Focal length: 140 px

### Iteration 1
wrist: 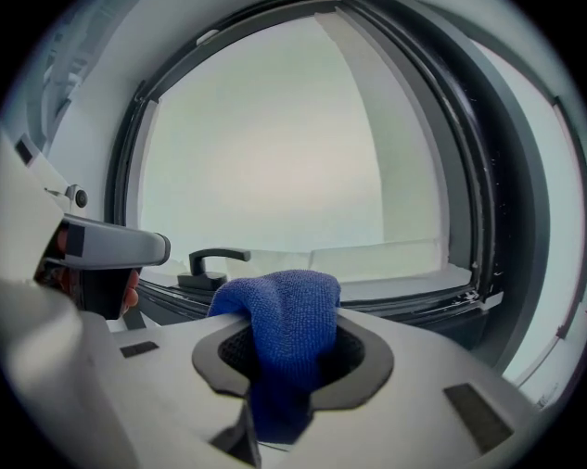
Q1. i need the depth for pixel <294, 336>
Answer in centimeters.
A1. 6.2

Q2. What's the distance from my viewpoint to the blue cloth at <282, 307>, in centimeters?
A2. 7.2


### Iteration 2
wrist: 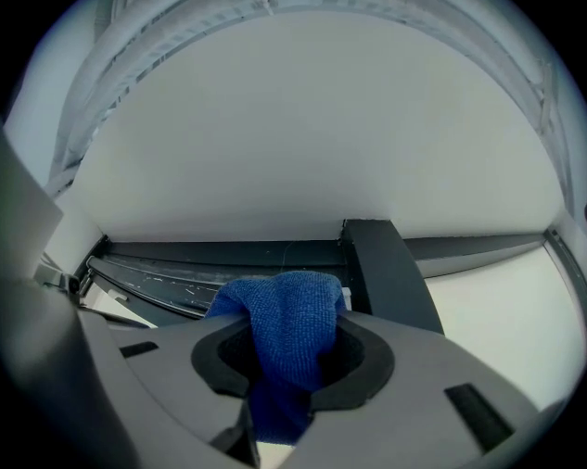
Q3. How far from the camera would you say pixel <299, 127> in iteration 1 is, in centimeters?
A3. 18.4


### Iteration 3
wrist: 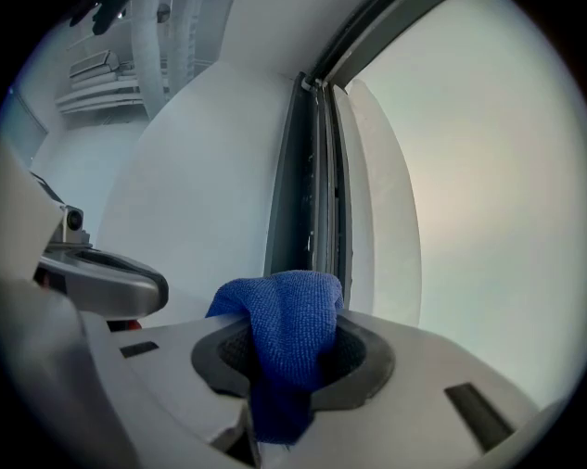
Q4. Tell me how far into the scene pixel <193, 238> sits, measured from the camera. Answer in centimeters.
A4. 15.8

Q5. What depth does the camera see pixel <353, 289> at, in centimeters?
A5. 14.6

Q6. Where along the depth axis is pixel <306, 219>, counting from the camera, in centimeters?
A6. 16.1


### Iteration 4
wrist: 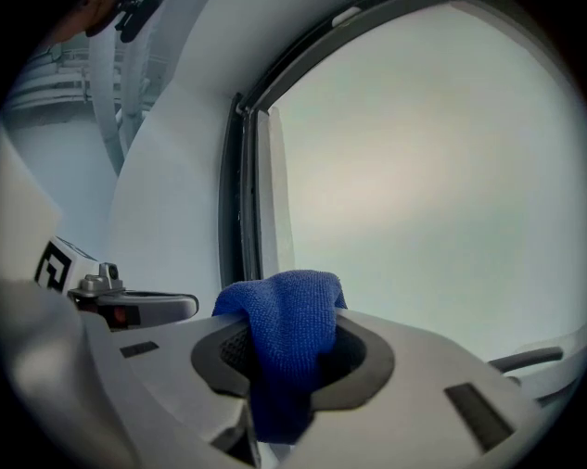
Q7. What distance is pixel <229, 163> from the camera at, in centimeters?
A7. 33.8

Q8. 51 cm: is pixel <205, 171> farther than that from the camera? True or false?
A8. false

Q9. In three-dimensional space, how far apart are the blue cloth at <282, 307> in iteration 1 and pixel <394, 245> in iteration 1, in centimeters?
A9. 16.7

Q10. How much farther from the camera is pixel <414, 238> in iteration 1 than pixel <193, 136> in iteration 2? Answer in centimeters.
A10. 3.1

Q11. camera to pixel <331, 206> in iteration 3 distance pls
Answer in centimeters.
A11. 15.7

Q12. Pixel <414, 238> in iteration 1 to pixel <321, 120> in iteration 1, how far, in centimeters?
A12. 21.5

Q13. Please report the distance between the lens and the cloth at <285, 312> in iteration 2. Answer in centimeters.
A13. 7.3

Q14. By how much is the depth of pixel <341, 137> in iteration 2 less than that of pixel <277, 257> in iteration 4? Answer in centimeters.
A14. 21.7

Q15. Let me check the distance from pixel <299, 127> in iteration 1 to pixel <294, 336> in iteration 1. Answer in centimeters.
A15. 24.8

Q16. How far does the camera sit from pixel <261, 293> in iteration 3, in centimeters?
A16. 7.8

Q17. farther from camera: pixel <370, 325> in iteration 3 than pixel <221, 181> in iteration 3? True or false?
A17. false

